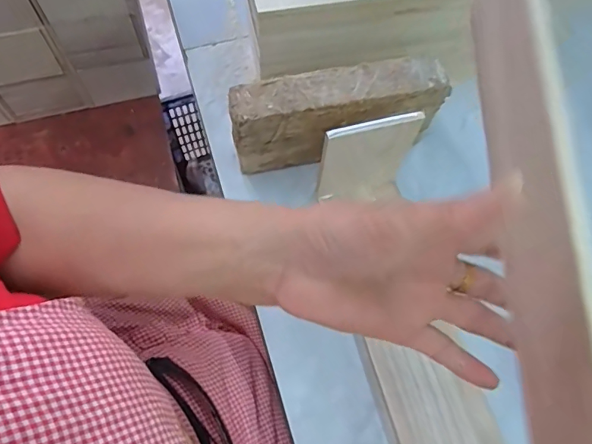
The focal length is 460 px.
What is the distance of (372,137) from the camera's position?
40.4 cm

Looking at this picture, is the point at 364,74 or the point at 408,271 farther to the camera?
the point at 364,74

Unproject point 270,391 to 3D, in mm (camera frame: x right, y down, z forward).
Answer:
(-26, 173, 466)

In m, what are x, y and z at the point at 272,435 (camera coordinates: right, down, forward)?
(-0.022, 0.201, 0.429)

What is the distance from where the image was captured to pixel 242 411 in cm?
41.6

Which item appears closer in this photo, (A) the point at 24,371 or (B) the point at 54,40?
(A) the point at 24,371

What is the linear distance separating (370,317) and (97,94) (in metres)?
0.724

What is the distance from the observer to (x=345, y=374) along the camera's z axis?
0.418 m

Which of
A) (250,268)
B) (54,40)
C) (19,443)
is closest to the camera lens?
(19,443)

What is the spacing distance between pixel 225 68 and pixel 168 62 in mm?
1021

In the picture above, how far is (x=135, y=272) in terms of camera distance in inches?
10.56

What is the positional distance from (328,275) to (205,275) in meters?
0.071

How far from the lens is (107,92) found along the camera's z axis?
0.801 m

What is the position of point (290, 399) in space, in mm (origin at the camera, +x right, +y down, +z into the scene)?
(-5, 159, 411)

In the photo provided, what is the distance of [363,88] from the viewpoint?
1.397ft

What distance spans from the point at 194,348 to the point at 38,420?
25.5cm

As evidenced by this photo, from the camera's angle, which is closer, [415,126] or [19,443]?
[19,443]

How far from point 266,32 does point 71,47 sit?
395mm

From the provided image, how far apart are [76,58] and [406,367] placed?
2.177 ft

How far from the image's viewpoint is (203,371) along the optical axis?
416 millimetres

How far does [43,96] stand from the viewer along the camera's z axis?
0.768m

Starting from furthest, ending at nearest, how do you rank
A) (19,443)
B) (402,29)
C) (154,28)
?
(154,28), (402,29), (19,443)

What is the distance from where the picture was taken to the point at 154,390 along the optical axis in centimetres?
24.8
